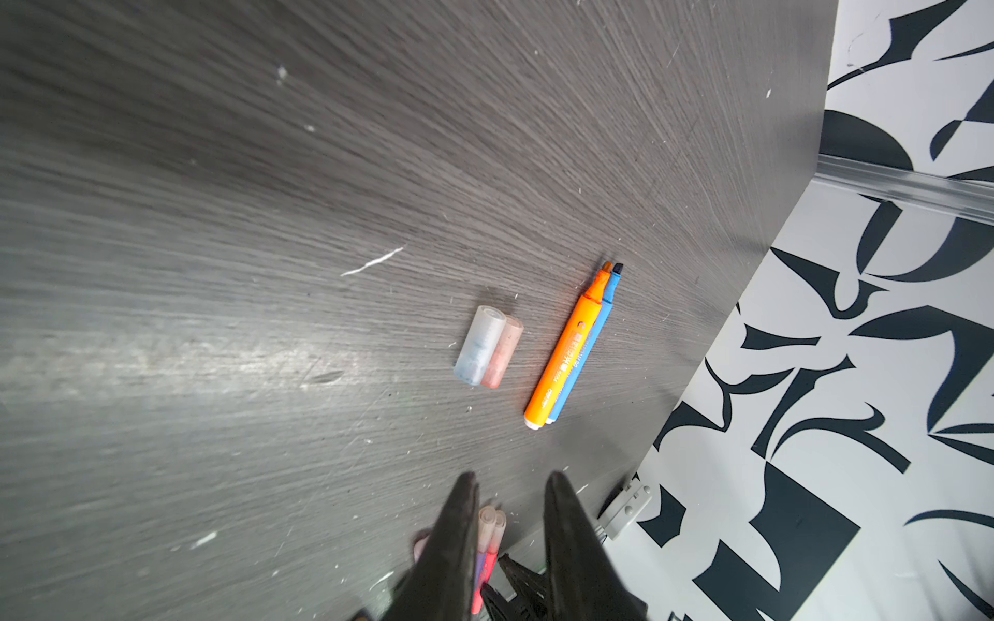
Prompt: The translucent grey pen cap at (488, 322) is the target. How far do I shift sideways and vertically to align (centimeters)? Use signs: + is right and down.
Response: [-0.8, -0.3]

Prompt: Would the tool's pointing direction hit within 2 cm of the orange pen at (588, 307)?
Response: No

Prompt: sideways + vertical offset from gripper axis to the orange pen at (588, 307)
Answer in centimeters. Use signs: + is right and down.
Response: [5.5, 2.2]

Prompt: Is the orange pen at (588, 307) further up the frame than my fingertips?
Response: Yes

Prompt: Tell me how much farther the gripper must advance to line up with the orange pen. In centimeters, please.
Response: 14.2

